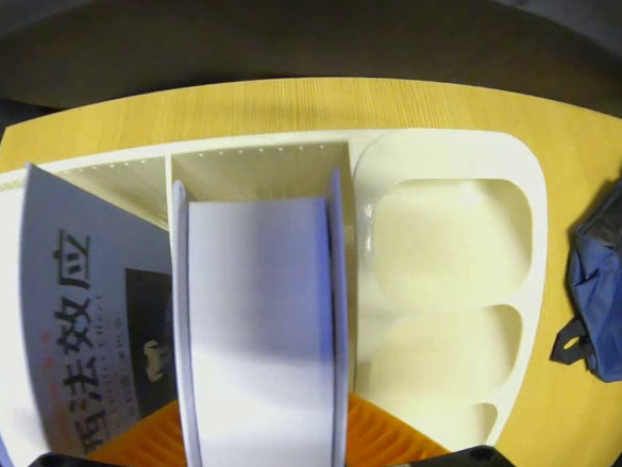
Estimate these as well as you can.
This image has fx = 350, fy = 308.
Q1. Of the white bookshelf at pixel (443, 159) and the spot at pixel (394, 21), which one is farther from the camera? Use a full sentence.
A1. Comparing the spot at pixel (394, 21) with the white bookshelf at pixel (443, 159), the object at greater depth is the spot at pixel (394, 21).

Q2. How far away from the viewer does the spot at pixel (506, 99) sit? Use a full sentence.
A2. Measured from the camera, the spot at pixel (506, 99) is 32.6 cm away.

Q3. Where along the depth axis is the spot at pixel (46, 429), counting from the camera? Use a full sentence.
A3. The estimated depth of the spot at pixel (46, 429) from the camera is 5.9 cm.

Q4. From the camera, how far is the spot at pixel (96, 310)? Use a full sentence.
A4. The spot at pixel (96, 310) sits 10.1 cm from the camera.

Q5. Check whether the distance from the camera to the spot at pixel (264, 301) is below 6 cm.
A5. nope

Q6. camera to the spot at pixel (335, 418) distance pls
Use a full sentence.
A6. From where the picture was taken, the spot at pixel (335, 418) is about 7.8 cm away.

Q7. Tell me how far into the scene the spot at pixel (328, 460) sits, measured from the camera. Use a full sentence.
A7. The estimated depth of the spot at pixel (328, 460) from the camera is 7.3 cm.

